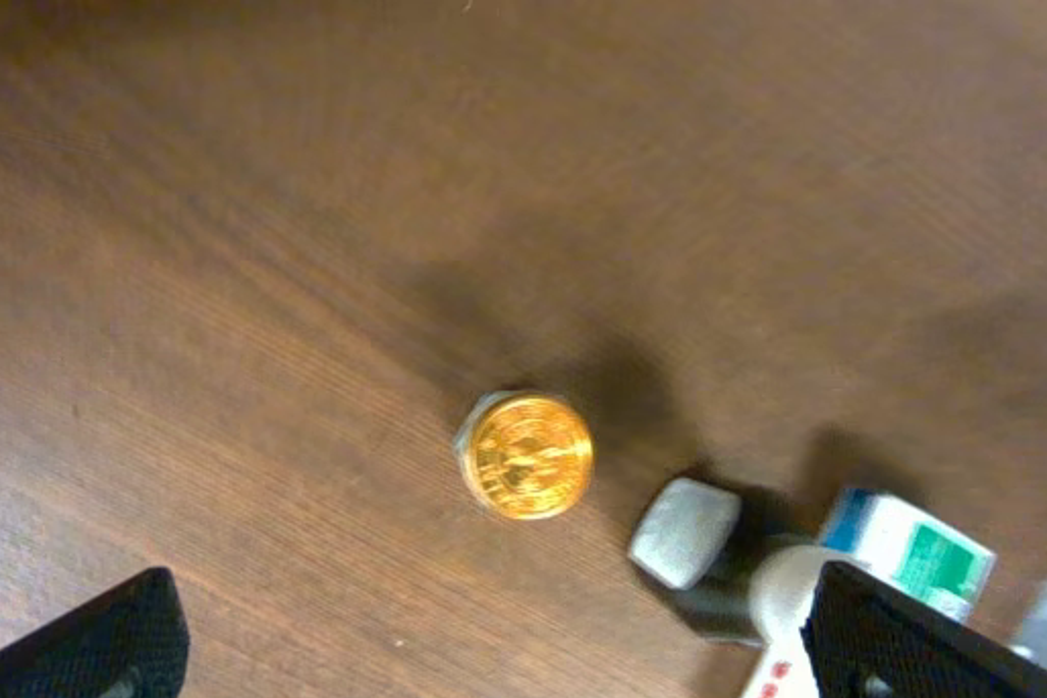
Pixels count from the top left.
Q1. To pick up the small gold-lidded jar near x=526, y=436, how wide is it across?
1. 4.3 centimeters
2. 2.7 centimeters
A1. 1.

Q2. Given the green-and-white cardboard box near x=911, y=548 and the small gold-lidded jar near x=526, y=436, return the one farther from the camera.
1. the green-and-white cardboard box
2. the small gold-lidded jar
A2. 1.

